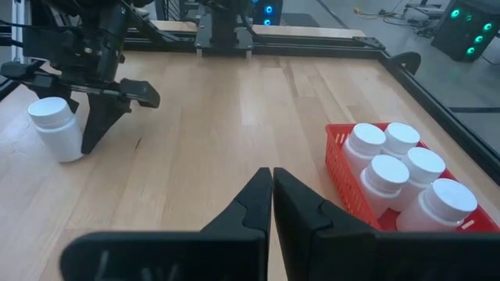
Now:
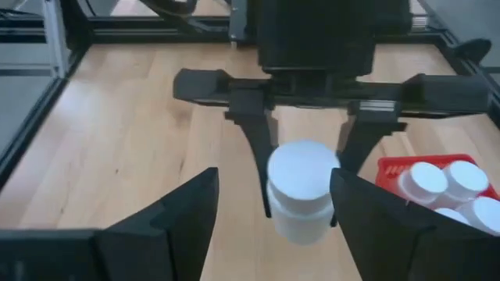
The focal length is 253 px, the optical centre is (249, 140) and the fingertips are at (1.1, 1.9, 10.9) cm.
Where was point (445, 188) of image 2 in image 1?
[385, 140]
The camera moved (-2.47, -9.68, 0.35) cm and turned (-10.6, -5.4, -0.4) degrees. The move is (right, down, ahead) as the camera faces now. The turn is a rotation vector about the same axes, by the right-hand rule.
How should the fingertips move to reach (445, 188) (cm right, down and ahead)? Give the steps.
In image 1: (385, 140)
Lens distortion: small
Corrected for the turn = (385, 140) rotated by (10.6, 5.4, 0.4) degrees = (420, 92)
Parallax in y = 92 − 188 = -96 px
Pixels from centre = 92 − 140 = -48 px
Depth = (focal length × move down − pixels from centre × move ahead) ÷ parallax = (253 × (-9.68) − (-48) × 0.35) ÷ (-96) = (-2449.04 − (-16.8)) ÷ (-96) = -2432.24 ÷ (-96) = 25.3 cm
Right of the camera ≈ 19.9 cm
Down from the camera ≈ 4.9 cm
From the fingertips = (right, down, depth) − fingertips = (19.9, 4.9, 25.3) − (1.1, 1.9, 10.9) = (18.8, 3.0, 14.4) cm
Would the fingertips close on that exact spot? no
